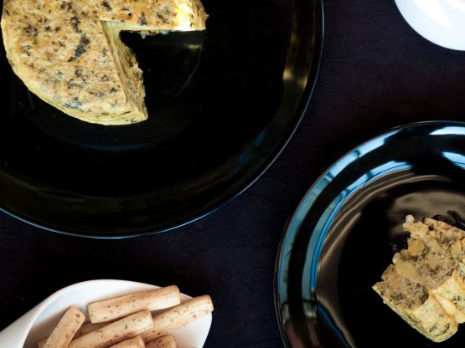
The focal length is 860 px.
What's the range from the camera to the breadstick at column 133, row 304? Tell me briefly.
62.7 centimetres, roughly.
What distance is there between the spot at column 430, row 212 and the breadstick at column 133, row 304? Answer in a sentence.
They're about 23.0 centimetres apart.
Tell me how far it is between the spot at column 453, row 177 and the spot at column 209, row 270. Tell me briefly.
Best guess: 19.8 centimetres.
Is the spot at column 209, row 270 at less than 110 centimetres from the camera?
yes
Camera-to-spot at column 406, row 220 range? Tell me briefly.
64.2 centimetres, roughly.
